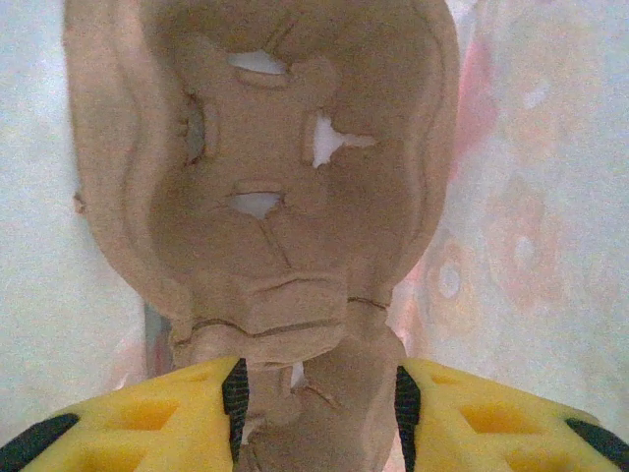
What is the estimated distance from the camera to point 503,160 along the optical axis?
0.171m

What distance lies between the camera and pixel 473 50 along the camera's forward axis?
15.5cm

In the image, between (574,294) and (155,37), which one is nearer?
(155,37)

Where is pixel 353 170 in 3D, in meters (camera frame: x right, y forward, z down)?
(0.016, 0.154, -0.026)

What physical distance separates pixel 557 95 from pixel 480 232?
0.068 meters

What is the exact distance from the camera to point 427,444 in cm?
6.8

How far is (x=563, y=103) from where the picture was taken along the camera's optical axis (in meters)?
0.169

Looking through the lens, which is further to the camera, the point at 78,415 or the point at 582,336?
the point at 582,336

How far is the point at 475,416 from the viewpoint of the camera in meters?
0.069

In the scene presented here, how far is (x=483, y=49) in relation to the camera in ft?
0.511

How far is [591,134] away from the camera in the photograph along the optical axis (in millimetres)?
176

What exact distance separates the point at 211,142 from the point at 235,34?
0.038m

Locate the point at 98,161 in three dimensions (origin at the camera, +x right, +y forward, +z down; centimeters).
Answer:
(-5.9, 10.3, -2.0)

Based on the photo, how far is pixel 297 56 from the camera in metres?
0.143

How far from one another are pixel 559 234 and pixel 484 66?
0.301 feet

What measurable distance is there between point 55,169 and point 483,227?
0.587ft

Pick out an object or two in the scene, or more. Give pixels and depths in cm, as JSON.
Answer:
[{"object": "brown pulp cup carrier", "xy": [285, 197], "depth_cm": 15.9}]
